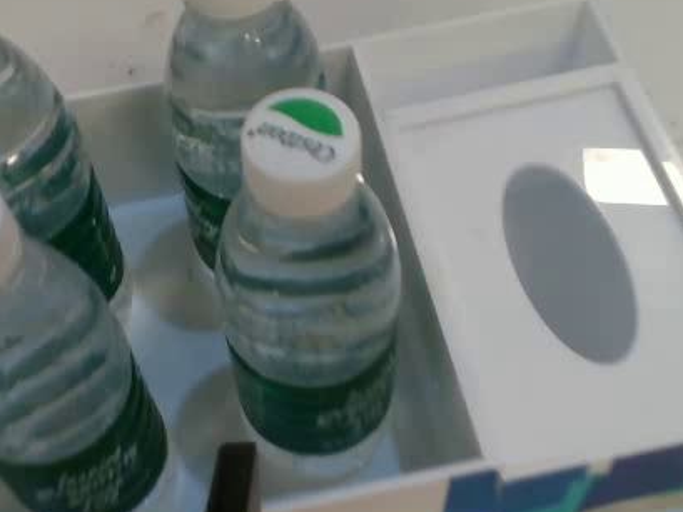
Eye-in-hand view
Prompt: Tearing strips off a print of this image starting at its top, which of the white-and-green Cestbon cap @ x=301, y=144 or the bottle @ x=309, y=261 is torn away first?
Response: the white-and-green Cestbon cap

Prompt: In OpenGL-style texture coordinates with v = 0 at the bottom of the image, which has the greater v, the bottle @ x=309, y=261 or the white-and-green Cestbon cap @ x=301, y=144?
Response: the white-and-green Cestbon cap

